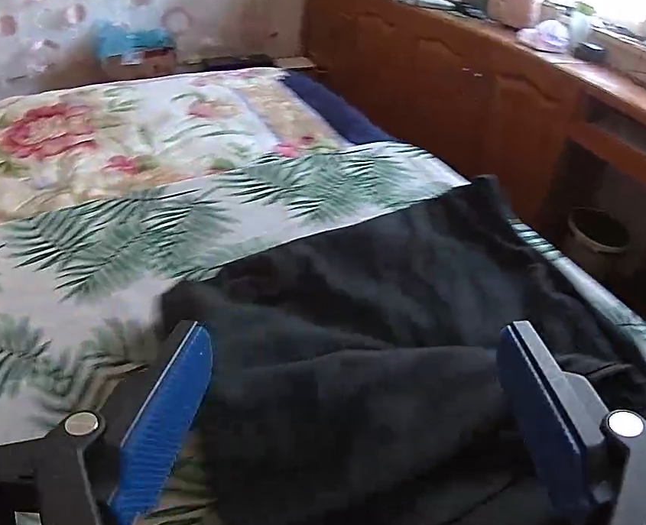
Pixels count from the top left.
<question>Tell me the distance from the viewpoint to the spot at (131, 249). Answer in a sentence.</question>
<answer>In camera coordinates, the spot at (131, 249) has a depth of 34.8 centimetres.</answer>
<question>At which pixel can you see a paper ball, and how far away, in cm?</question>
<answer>I don't see the paper ball anywhere in the frame.</answer>
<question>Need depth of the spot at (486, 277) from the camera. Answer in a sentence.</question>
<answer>The spot at (486, 277) is at a depth of 35.4 centimetres.</answer>
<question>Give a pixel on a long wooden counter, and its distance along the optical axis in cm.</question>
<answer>(517, 64), 121.5 centimetres</answer>
